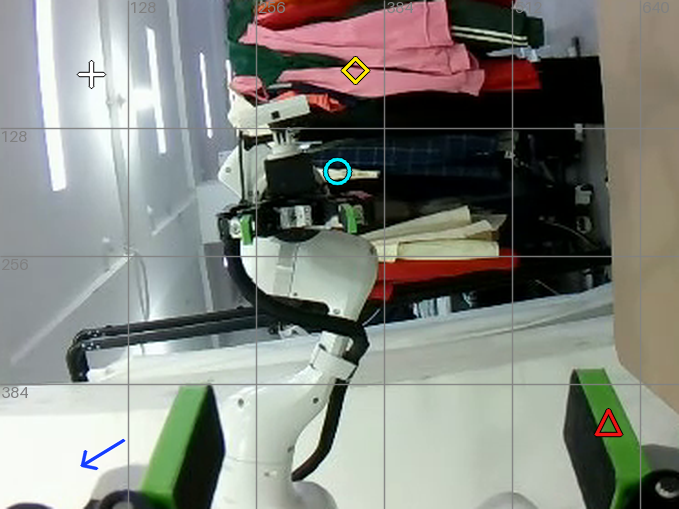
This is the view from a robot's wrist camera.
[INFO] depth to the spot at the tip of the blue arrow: 1.91 meters
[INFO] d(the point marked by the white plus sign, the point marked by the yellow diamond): 2.54 meters
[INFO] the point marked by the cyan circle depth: 1.83 meters
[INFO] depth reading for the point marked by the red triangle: 0.11 meters
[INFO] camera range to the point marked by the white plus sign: 3.68 meters
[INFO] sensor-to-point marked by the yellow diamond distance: 1.75 meters
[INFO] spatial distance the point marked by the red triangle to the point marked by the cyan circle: 1.74 meters
